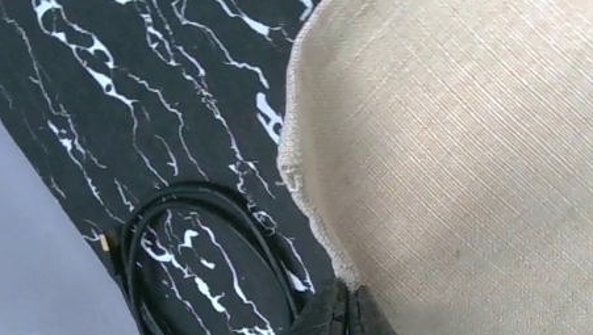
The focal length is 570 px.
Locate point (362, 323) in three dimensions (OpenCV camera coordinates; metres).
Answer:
(0.013, 0.030, 0.107)

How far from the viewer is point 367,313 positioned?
0.113 meters

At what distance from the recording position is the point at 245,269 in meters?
0.350

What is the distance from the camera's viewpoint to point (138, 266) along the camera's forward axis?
0.409 metres

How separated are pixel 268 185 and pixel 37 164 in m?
0.213

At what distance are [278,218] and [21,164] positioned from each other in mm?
235

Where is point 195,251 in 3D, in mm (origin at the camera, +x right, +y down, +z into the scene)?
(-64, 55, 372)

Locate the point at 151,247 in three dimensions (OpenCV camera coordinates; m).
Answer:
(-0.097, 0.055, 0.396)

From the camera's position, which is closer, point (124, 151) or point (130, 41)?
point (130, 41)

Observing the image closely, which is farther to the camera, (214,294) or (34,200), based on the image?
(34,200)

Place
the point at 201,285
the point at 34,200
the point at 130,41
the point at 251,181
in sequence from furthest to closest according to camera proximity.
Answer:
the point at 34,200 > the point at 201,285 > the point at 130,41 > the point at 251,181

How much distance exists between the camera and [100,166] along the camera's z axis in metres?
0.402

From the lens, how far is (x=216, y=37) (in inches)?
12.48

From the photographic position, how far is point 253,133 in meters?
0.320

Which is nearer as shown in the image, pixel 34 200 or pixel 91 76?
pixel 91 76

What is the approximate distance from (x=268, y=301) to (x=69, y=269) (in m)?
0.173

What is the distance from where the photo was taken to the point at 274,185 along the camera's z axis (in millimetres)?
321

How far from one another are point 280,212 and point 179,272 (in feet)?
0.341

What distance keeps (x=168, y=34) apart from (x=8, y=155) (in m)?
0.199

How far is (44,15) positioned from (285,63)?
189mm

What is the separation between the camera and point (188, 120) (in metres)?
0.345

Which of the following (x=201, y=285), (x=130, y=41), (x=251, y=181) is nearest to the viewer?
(x=251, y=181)

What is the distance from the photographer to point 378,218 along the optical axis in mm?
213
